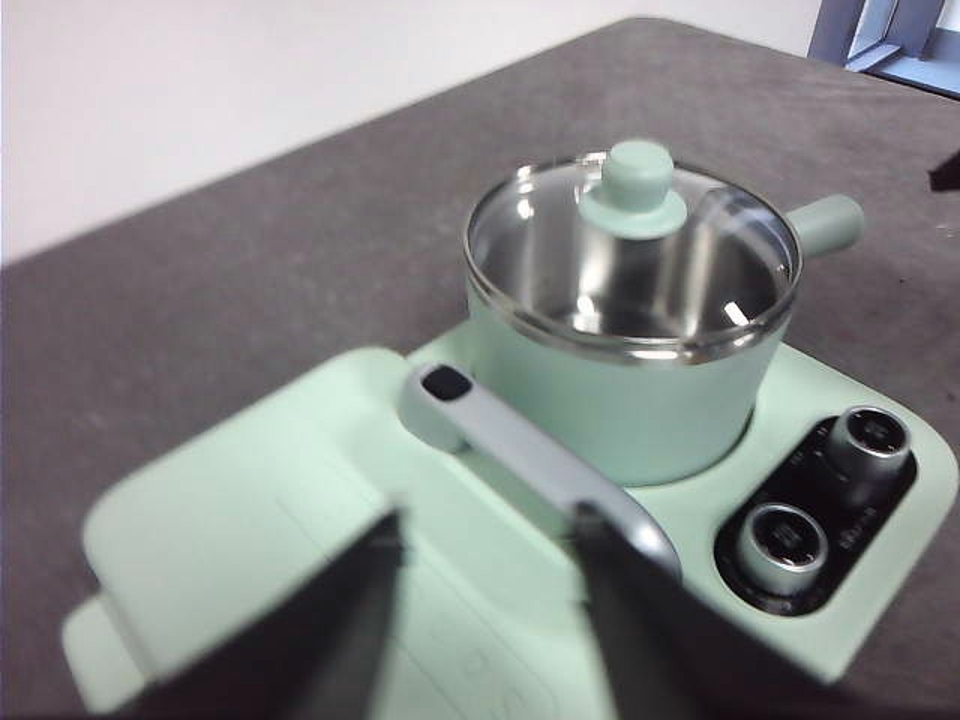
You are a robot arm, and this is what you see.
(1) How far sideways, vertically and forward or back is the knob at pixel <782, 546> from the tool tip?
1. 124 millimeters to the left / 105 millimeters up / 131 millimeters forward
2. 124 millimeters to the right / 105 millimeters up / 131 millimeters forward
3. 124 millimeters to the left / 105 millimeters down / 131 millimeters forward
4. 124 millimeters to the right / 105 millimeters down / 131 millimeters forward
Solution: 4.
